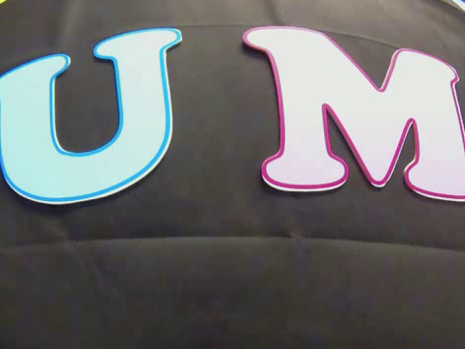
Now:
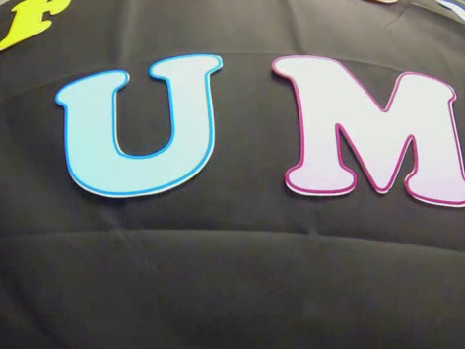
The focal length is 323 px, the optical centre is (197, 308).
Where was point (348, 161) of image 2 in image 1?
[338, 148]
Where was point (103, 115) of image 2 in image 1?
[41, 107]
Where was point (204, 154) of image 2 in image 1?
[160, 145]
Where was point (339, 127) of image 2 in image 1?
[326, 109]
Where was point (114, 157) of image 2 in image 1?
[54, 155]
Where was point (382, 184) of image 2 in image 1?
[379, 176]
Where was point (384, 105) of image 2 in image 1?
[380, 84]
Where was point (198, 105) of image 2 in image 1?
[152, 87]
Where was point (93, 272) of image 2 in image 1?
[43, 291]
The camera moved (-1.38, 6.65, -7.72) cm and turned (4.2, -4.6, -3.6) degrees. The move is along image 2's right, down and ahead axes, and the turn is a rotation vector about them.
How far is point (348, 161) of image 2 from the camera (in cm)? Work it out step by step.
Same point in image 1: (338, 148)
Lens distortion: too large to triangulate
Depth ~ 42.5 cm
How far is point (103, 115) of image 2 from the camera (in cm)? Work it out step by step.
Same point in image 1: (41, 107)
Lens distortion: too large to triangulate
Depth ~ 46.6 cm
